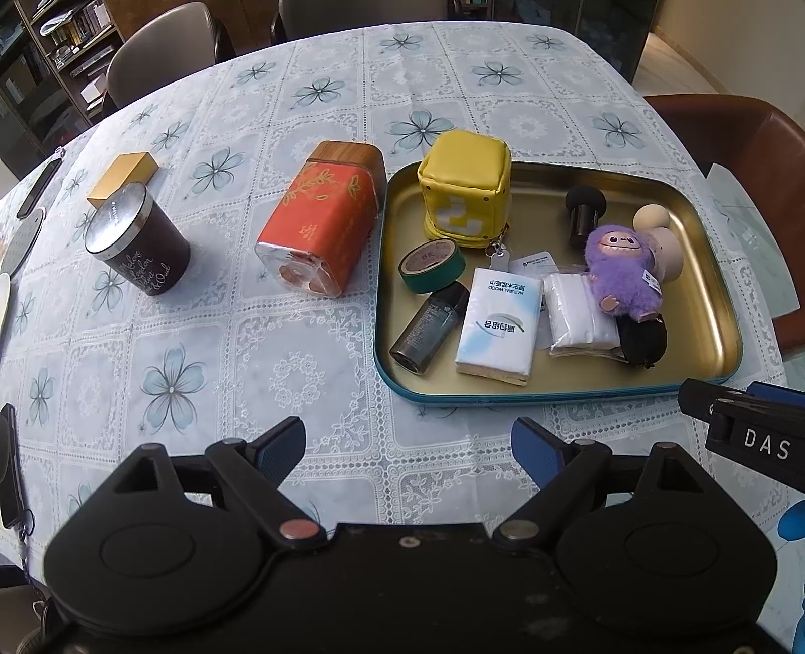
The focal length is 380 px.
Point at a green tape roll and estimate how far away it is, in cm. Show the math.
Position in the image: (431, 266)
Edge pixels: (404, 281), (460, 251)
Size in the image = sqrt((460 - 404)^2 + (281 - 251)^2) = 64 px
True size: about 4.6 cm
Distance from the camera = focal length * true size / size in the image = 380 * 4.6 / 64 = 27.3 cm
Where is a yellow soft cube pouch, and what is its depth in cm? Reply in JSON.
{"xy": [465, 171], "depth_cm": 24.9}
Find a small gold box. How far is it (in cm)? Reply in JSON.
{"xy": [138, 166], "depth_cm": 36.8}
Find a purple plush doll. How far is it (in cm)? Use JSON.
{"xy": [619, 257], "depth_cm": 24.7}
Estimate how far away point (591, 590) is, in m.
0.042
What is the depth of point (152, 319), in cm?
30.8
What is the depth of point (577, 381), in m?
0.259
